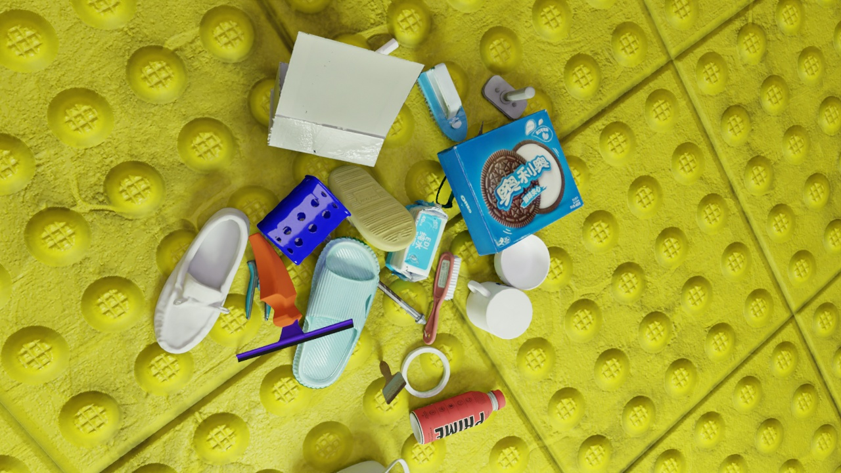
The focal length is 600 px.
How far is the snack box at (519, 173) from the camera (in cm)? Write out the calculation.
Endpoints: (458, 205), (566, 160)
Real size ≈ 20.9 cm
Size in the image = √((566 − 458)² + (205 − 160)²) = 117 px
Distance from the camera = focal length × real size / size in the image = 600 × 20.9 / 117 = 107.2 cm
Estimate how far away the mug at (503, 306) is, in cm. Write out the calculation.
Endpoints: (465, 310), (532, 310)
Real size ≈ 12.2 cm
Size in the image = 532 − 465 = 67 px
Distance from the camera = focal length × real size / size in the image = 600 × 12.2 / 67 = 109.3 cm
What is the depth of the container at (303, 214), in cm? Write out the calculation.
Endpoints: (276, 247), (331, 192)
Real size ≈ 12.1 cm
Size in the image = √((331 − 276)² + (247 − 192)²) = 78 px
Distance from the camera = focal length × real size / size in the image = 600 × 12.1 / 78 = 93.1 cm
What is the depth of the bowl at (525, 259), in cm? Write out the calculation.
Endpoints: (499, 278), (548, 250)
Real size ≈ 10.5 cm
Size in the image = √((548 − 499)² + (278 − 250)²) = 56 px
Distance from the camera = focal length × real size / size in the image = 600 × 10.5 / 56 = 112.5 cm
